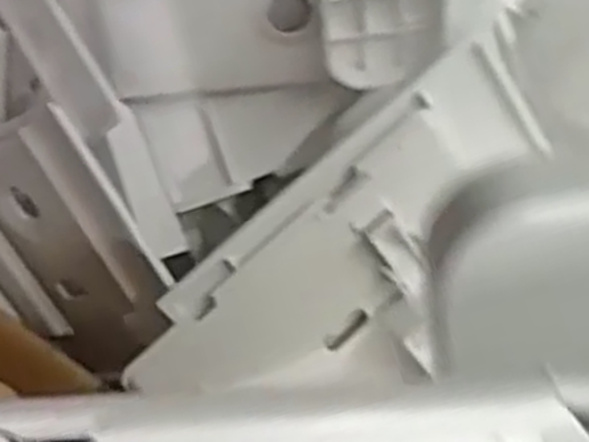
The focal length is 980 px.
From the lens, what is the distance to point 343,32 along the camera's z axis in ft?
1.28

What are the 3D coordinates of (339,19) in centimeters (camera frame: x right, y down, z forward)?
(1.6, -7.8, 38.7)

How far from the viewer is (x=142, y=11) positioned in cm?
38.8

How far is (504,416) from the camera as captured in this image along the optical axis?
11.9 centimetres

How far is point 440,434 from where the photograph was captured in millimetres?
120

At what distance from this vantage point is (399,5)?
15.16 inches

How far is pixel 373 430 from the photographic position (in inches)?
4.74

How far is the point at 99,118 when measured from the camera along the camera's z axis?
0.39 meters

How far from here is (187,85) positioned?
412mm

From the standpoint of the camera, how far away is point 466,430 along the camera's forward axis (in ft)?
0.39
